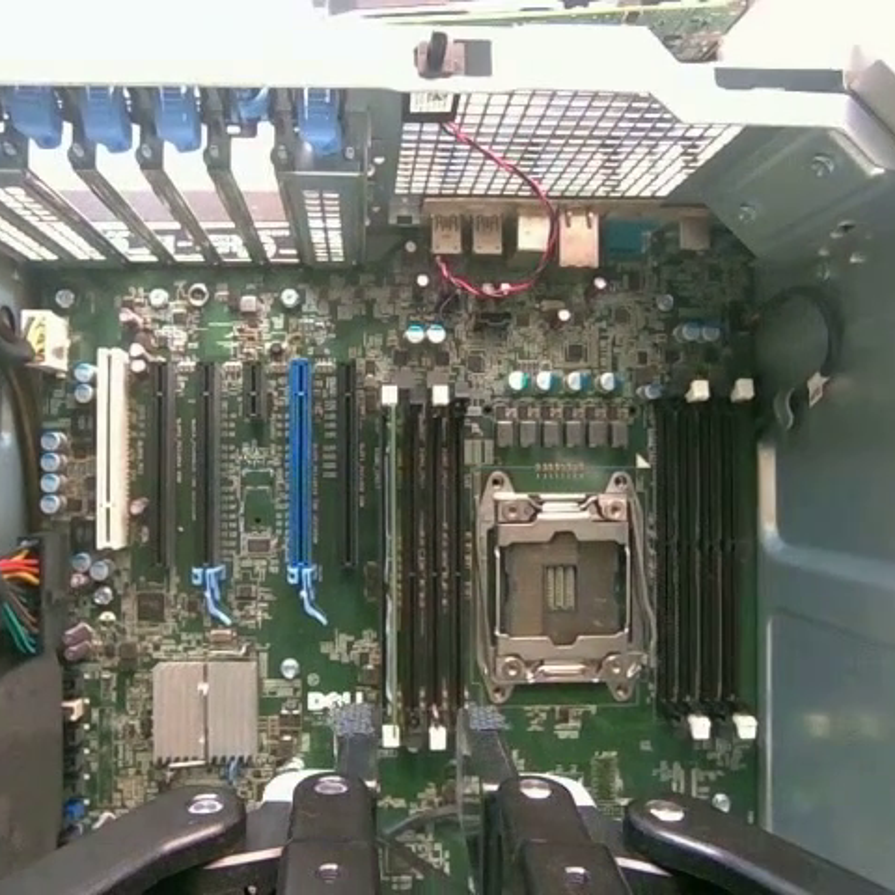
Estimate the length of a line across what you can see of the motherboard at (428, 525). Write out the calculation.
Physical size ≈ 30.9 cm
Opposite edges: (70, 533), (748, 518)
Size in pixels = √((748 - 70)² + (533 - 518)²) = 678 px
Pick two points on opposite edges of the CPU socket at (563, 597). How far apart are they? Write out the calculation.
Physical size ≈ 8.5 cm
Opposite edges: (563, 495), (563, 683)
Size in pixels = 683 - 495 = 188 px
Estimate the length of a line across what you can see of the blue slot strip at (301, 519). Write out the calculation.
Physical size ≈ 10.9 cm
Opposite edges: (292, 363), (308, 614)
Size in pixels = √((308 - 292)² + (614 - 363)²) = 252 px
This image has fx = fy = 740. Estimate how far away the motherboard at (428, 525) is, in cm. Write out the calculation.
Depth = focal length × physical size / size in pixels = 740 × 30.9 / 678 = 33.7 cm
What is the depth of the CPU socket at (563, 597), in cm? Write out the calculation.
Depth = focal length × physical size / size in pixels = 740 × 8.5 / 188 = 33.5 cm
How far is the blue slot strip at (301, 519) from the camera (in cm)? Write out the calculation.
Depth = focal length × physical size / size in pixels = 740 × 10.9 / 252 = 32.0 cm
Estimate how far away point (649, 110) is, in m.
0.223
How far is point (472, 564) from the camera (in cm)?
33.3
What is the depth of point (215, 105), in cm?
21.8
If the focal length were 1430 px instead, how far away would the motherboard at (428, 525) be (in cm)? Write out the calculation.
Depth = focal length × physical size / size in pixels = 1430 × 30.9 / 678 = 65.2 cm
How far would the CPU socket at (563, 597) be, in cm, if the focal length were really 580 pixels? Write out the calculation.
Depth = focal length × physical size / size in pixels = 580 × 8.5 / 188 = 26.2 cm
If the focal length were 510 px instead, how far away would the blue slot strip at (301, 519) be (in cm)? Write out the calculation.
Depth = focal length × physical size / size in pixels = 510 × 10.9 / 252 = 22.1 cm
